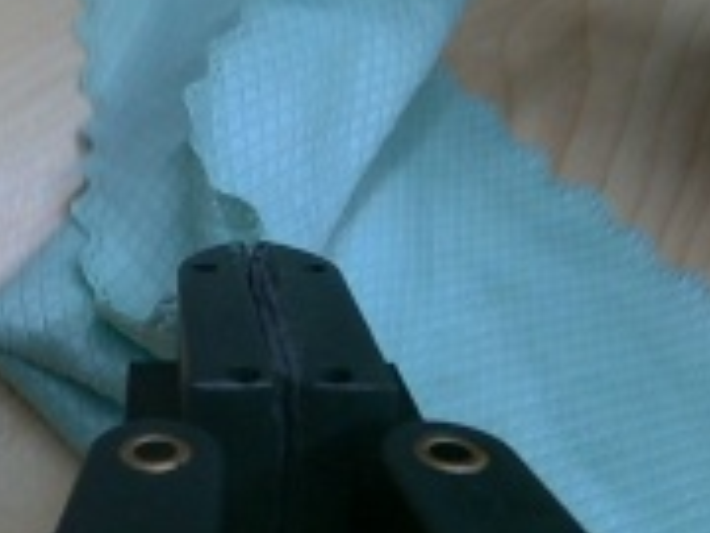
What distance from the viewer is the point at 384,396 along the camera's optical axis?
0.079 m

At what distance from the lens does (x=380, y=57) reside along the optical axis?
143 mm

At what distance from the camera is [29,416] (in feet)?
0.397

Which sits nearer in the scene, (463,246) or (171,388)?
(171,388)

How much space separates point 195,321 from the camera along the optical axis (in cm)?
8.5

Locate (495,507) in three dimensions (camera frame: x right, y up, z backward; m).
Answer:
(0.010, -0.018, -0.067)

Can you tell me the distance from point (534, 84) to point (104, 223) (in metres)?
0.132

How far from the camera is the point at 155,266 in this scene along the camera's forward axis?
0.105m

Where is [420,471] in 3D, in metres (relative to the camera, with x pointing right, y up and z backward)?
(0.005, -0.016, -0.071)

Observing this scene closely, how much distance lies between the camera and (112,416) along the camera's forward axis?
4.25 inches

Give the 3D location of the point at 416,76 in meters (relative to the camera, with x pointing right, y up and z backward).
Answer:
(0.009, 0.032, -0.148)

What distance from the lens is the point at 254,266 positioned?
9.8cm

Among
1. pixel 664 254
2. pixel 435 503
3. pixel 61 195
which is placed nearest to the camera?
pixel 435 503

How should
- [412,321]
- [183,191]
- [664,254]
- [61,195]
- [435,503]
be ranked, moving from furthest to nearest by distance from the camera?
[664,254]
[412,321]
[61,195]
[183,191]
[435,503]

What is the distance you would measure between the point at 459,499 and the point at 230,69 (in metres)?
0.076

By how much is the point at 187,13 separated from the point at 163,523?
133mm

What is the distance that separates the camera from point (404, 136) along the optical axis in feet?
0.613

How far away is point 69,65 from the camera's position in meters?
0.158

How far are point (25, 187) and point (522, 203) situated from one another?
105mm

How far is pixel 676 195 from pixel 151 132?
0.133 m

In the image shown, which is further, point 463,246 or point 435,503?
point 463,246

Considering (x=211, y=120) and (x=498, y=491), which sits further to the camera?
(x=211, y=120)
